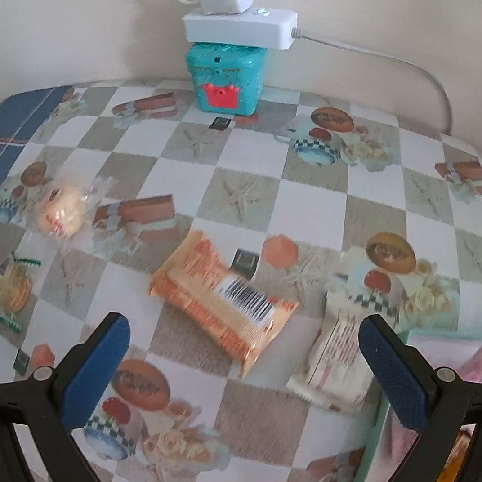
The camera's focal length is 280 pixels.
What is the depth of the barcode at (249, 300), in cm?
19.1
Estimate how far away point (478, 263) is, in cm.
21.5
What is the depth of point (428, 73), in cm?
24.1
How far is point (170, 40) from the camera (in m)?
0.298
